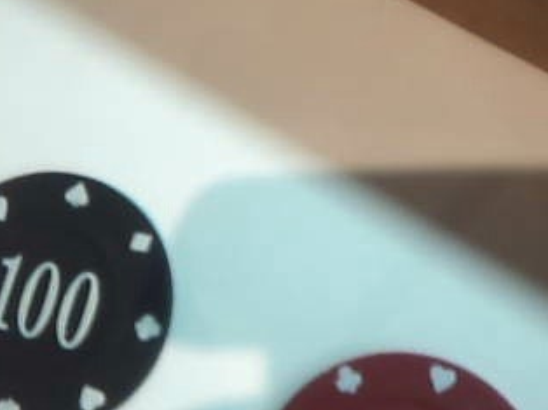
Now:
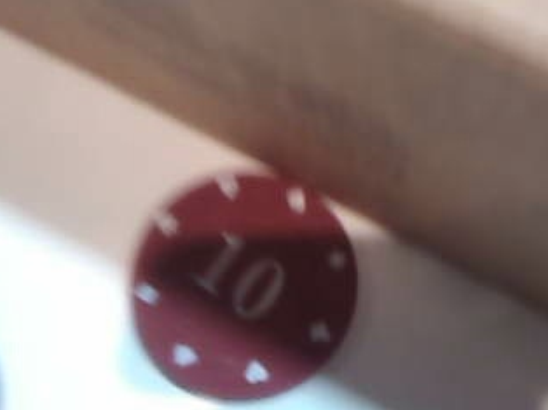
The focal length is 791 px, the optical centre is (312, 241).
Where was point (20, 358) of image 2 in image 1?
[203, 259]
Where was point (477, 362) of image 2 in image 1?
out of view
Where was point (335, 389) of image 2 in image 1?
out of view
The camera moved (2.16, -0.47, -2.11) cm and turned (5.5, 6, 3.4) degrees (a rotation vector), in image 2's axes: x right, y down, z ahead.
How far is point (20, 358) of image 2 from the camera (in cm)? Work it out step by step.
Same point in image 1: (203, 259)
Lens distortion: small
Without the rotation = (203, 259) rotated by (-5.5, -6, -3.4) degrees = (119, 346)
Disparity in x = 119 - 20 = 99 px
Pixels from centre = 119 - 312 = -193 px
Depth = (focal length × move right - pixels from centre × move ahead) / disparity = (791 × 2.16 - (-193) × (-2.11)) / 99 = (1708.56 - 407.23) / 99 = 1301.33 / 99 = 13.1 cm
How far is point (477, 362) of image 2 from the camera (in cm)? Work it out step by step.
Same point in image 1: out of view, so can't triangulate
Depth by eye ≈ 12.9 cm
